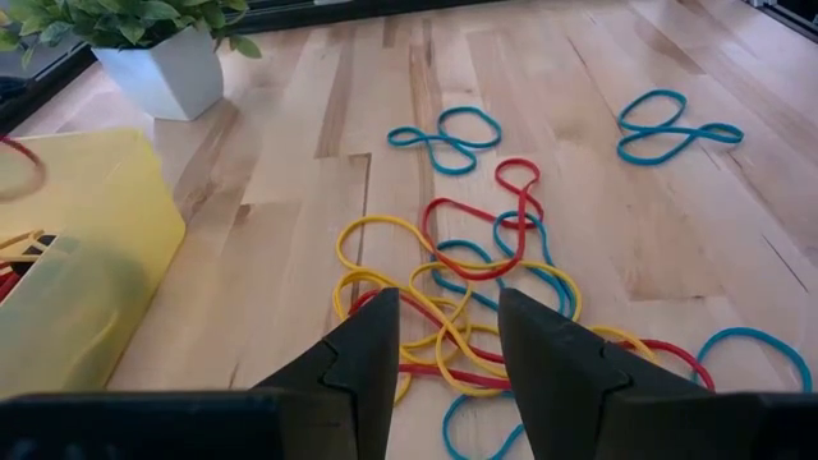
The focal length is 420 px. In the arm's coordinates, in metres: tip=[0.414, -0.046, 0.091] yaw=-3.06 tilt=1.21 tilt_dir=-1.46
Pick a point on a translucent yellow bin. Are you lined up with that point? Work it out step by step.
Translucent yellow bin: pixel (72, 308)
Going straight down, the gripper lands at: (457, 433)
Gap right in the image ≈ -0.160 m
Gap up in the image ≈ 0.041 m
Image right, in the arm's axes = (cos(yaw), sin(yaw)) = (cos(-3.06), sin(-3.06)) = (-0.997, -0.082)
Image up, in the arm's axes = (-sin(yaw), cos(yaw)) = (0.082, -0.997)
Move = gap right × image right + gap up × image up = -0.160 × (-0.997, -0.082) + 0.041 × (0.082, -0.997) = (0.163, -0.028) m
New position = tip + move = (0.414, -0.046) + (0.163, -0.028) = (0.577, -0.074) m
Distance to move = √(0.163² + (-0.028)²) = 0.165 m
Lined up (within 0.02 m)? 0.165 ≥ 0.02, so no
